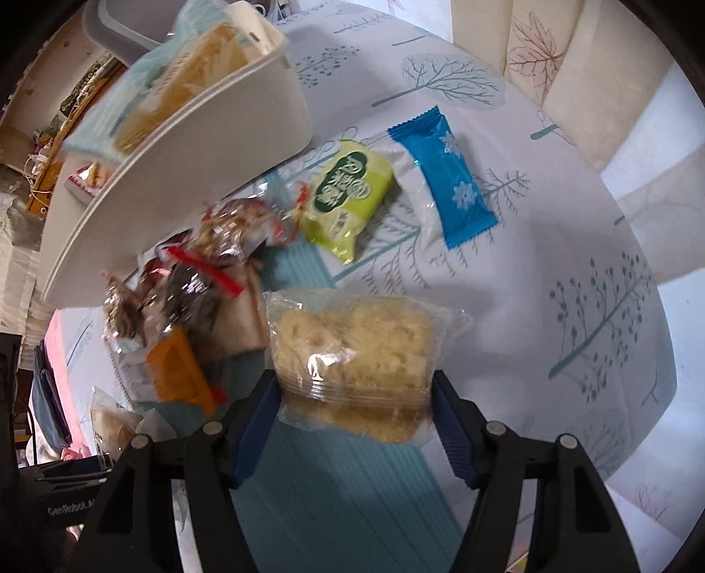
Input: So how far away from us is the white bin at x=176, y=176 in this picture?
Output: approximately 12.7 cm
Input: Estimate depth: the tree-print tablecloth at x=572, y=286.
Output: approximately 12.8 cm
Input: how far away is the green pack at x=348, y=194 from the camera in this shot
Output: approximately 14.2 cm
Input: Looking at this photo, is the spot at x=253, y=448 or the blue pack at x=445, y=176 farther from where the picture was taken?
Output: the blue pack at x=445, y=176
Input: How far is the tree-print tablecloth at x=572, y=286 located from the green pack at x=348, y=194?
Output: approximately 14.9 cm
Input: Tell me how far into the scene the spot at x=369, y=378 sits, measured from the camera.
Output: approximately 9.6 cm
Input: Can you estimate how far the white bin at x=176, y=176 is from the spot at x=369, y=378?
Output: approximately 15.9 cm
